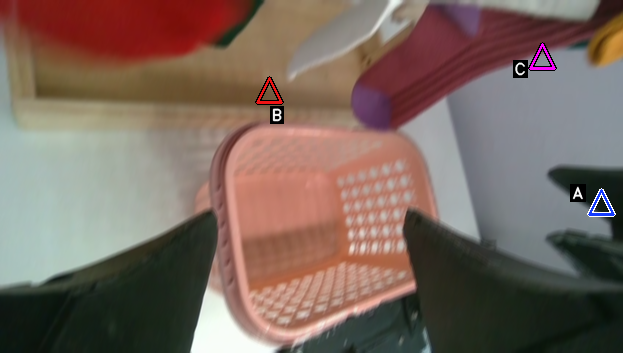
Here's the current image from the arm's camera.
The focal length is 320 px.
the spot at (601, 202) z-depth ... 27 cm
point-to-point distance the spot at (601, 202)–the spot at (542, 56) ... 60 cm
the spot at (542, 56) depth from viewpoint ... 72 cm
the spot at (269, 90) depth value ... 51 cm
